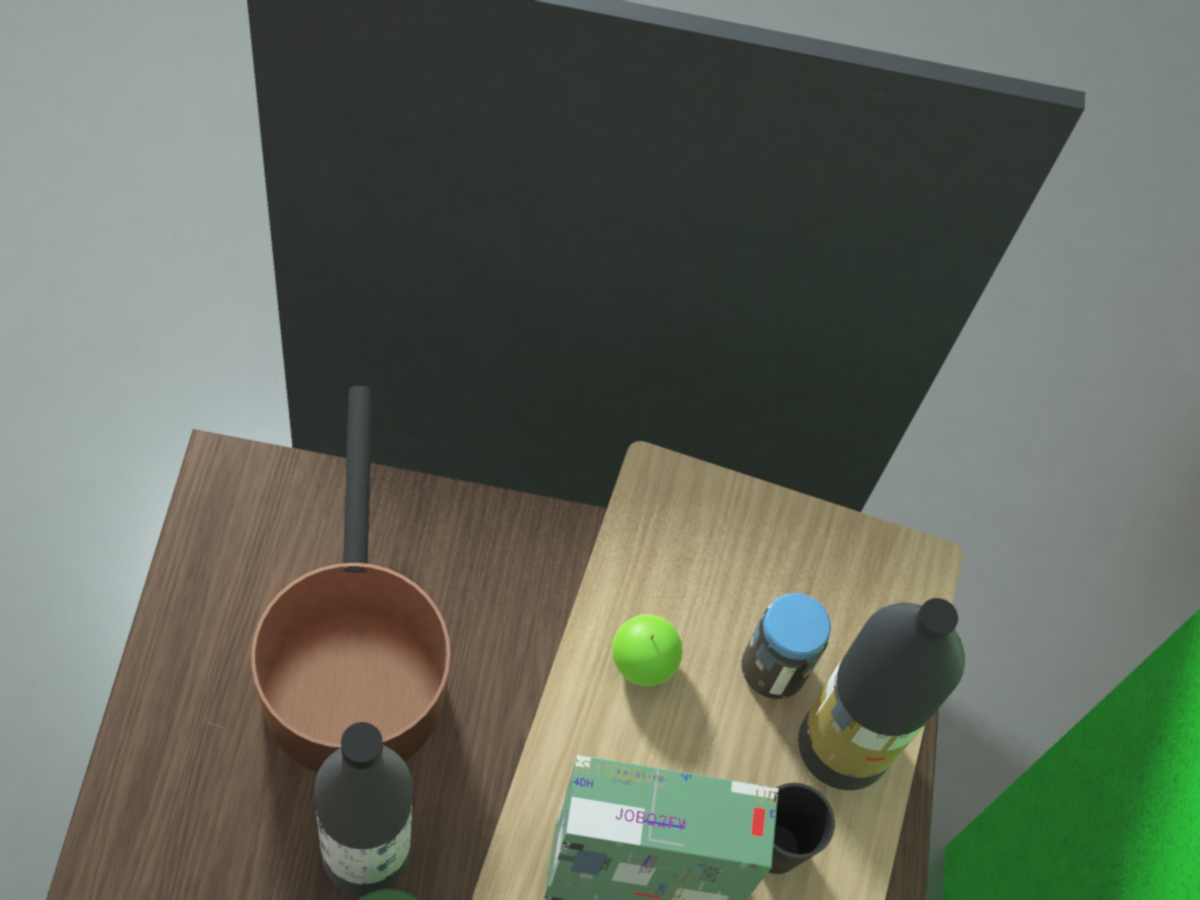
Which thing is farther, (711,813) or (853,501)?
(853,501)

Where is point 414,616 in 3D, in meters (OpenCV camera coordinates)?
(-0.169, 0.152, 1.580)

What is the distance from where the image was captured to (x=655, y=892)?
4.717ft

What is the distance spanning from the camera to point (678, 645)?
1577 mm

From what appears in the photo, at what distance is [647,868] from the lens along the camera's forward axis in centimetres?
137.7

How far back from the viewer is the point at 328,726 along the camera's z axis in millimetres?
1555

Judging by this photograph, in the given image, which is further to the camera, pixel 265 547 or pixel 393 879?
pixel 265 547

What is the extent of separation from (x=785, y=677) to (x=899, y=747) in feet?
0.42

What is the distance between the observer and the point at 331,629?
1598 mm

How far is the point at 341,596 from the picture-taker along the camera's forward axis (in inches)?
62.37

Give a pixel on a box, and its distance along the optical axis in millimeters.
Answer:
(659, 835), 1331 millimeters

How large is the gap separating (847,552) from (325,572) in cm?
51.2

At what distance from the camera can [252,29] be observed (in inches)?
64.78

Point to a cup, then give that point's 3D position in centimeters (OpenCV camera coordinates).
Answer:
[800,826], at (17.8, 33.3, 153.4)

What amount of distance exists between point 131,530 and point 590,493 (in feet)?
2.33

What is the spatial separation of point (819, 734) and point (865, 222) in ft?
1.76

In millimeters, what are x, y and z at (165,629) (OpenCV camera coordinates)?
(-398, 164, 1585)

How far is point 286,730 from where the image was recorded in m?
1.47

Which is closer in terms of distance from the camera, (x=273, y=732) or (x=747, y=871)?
(x=747, y=871)
